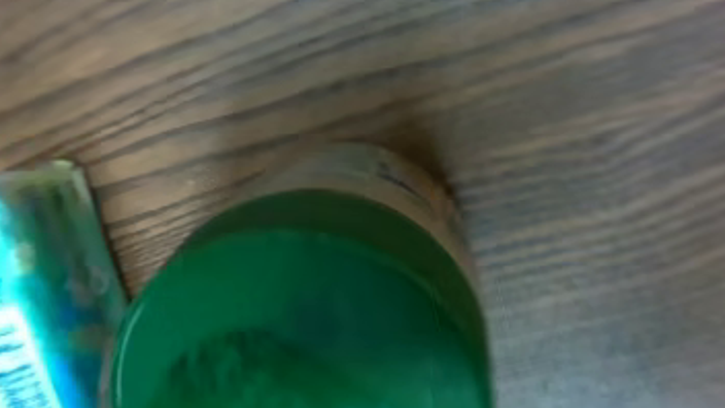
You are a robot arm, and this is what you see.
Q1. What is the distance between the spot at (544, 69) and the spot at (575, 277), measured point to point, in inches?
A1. Just about 2.2 inches.

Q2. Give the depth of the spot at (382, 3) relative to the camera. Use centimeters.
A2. Depth: 17.3 centimeters.

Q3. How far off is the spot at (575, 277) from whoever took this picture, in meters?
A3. I'd estimate 0.185 meters.

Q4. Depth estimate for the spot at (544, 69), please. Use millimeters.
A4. About 173 millimeters from the camera.

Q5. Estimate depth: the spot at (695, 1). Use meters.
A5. 0.167 meters or so.

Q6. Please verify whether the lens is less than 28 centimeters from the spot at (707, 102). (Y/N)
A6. Y

